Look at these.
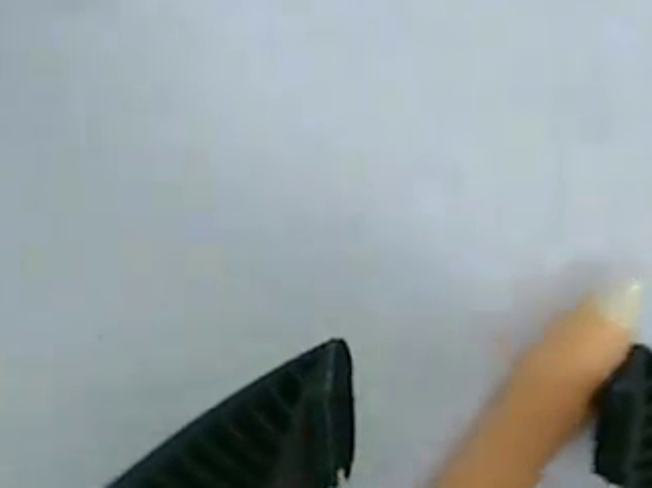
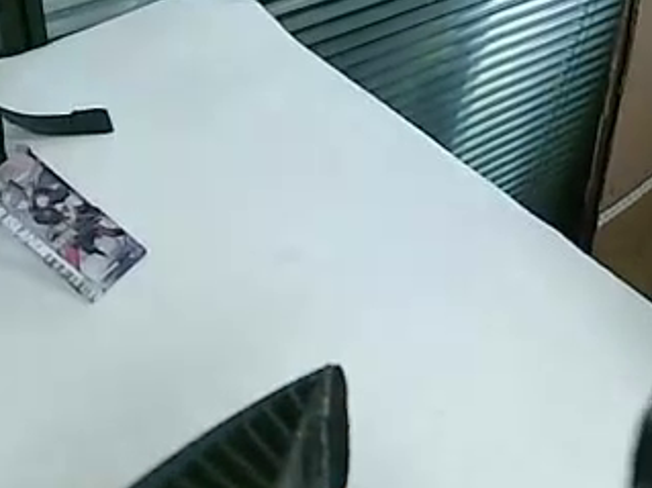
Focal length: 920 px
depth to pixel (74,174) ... 62.5 centimeters
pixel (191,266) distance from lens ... 57.2 centimeters
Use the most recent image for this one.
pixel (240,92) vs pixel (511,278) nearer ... pixel (511,278)
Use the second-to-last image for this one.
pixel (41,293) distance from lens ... 15.3 centimeters
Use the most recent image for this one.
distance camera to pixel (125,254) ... 56.6 centimeters
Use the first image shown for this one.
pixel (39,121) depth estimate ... 14.9 centimeters
